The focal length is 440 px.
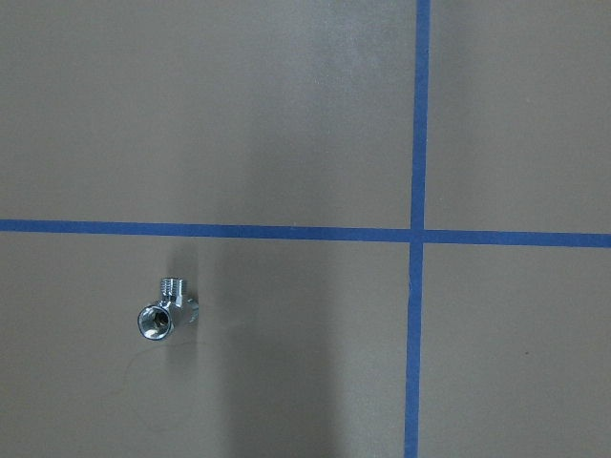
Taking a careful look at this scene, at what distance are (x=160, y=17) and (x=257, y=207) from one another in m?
0.177

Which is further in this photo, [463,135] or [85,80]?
[85,80]

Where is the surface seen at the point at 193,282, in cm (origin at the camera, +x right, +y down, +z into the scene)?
(-9.0, 4.4, 35.7)

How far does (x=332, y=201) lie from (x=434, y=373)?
6.01 inches

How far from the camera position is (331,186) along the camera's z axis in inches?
13.66

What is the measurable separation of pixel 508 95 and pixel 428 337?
0.193m

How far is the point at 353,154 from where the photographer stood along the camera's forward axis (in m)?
0.346

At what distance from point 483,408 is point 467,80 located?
249mm

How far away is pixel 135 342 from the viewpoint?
0.361m

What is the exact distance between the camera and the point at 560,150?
1.083 feet

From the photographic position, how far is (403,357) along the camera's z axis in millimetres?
339

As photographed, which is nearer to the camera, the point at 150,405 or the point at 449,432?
the point at 449,432

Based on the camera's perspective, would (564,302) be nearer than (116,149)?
Yes

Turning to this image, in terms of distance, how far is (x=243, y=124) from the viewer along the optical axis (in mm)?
355

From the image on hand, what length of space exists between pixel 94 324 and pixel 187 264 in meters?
0.094

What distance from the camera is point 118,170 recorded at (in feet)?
1.197

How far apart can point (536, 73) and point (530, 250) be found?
13.3 cm

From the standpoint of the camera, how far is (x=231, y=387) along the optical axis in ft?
1.157

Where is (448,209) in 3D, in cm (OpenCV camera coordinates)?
(11.0, -1.4, 33.8)

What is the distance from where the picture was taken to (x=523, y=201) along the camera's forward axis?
332mm

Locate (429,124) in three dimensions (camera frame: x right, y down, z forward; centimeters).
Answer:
(9.6, -8.0, 34.0)
